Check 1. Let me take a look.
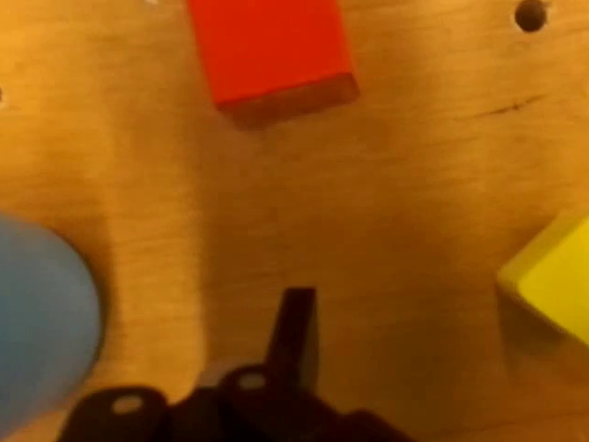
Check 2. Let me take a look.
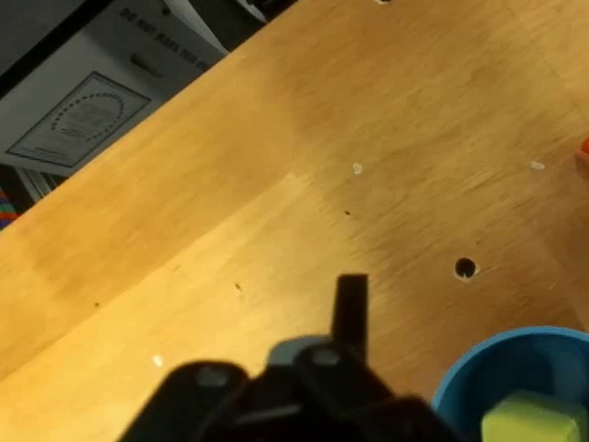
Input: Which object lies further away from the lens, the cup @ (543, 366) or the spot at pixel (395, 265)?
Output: The spot at pixel (395, 265).
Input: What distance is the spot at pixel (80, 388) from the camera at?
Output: About 37.2 cm.
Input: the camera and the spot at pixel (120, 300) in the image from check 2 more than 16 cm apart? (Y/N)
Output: Y.
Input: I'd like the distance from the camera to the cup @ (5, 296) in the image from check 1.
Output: About 15.2 cm.
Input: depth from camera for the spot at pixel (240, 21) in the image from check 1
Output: About 18.0 cm.
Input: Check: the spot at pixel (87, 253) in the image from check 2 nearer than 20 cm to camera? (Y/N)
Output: N.
